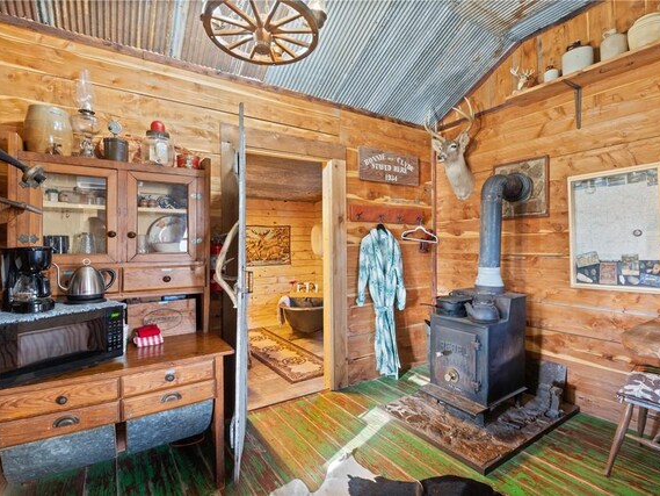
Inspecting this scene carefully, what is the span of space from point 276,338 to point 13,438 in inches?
139

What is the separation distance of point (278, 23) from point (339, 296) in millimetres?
2116

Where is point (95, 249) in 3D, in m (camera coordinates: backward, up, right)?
(-1.84, -0.01, -1.28)

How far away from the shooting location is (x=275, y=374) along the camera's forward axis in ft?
11.5

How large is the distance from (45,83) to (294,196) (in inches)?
152

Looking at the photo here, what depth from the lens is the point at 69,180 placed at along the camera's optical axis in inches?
70.4

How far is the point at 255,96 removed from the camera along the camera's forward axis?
2.62 metres

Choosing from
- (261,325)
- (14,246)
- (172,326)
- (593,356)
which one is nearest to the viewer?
(14,246)

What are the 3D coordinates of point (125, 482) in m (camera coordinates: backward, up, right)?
(-1.88, -1.31, -1.14)

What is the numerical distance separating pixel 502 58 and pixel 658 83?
119 centimetres

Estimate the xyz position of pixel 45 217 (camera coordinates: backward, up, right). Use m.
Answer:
(-1.74, 0.16, -1.47)

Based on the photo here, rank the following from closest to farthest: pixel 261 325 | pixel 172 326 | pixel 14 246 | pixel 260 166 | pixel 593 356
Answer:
pixel 14 246 → pixel 172 326 → pixel 593 356 → pixel 260 166 → pixel 261 325

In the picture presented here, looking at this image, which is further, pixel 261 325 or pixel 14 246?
pixel 261 325

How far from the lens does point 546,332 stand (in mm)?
2776

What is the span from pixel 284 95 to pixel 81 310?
2089 millimetres

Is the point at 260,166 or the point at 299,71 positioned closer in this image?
the point at 299,71

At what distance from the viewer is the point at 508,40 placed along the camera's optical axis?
2.86 m

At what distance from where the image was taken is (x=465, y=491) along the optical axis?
5.93 feet

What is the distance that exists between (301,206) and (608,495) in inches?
206

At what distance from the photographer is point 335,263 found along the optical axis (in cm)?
299

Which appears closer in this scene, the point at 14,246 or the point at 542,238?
the point at 14,246

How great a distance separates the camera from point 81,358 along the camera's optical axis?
1.58 m

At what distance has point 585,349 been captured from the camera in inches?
101
